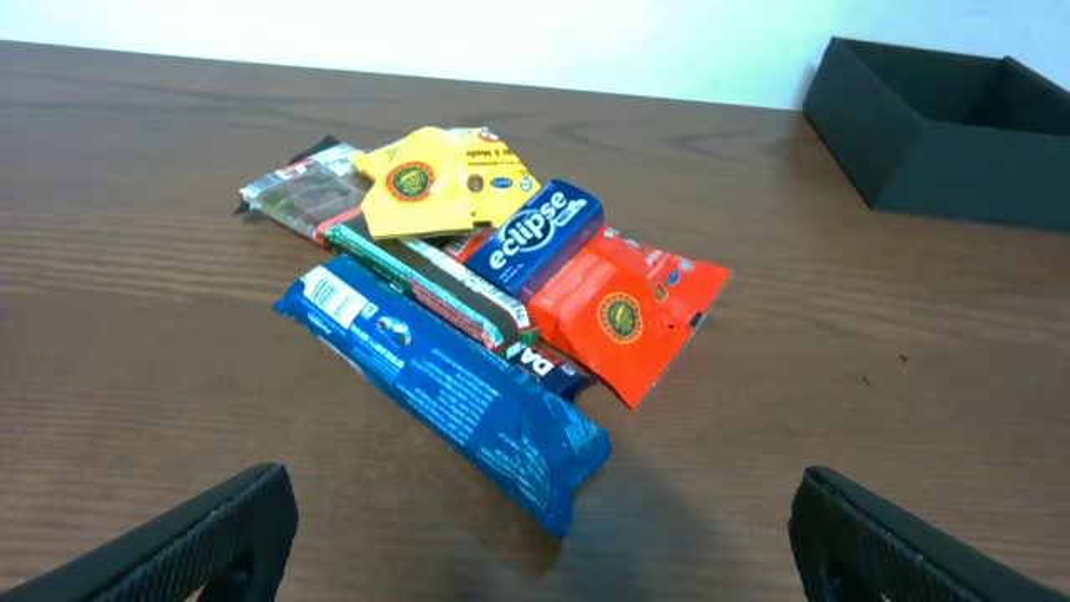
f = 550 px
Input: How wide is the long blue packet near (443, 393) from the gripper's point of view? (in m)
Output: My estimate is 0.041 m.
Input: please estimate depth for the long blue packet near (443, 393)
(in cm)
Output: That's 23.7 cm.
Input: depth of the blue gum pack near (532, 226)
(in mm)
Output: About 301 mm.
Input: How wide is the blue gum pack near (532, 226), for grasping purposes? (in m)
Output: Just about 0.039 m.
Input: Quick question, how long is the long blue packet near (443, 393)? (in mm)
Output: About 165 mm.
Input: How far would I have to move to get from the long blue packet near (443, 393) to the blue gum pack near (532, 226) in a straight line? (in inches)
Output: About 4.3 in, straight-line.
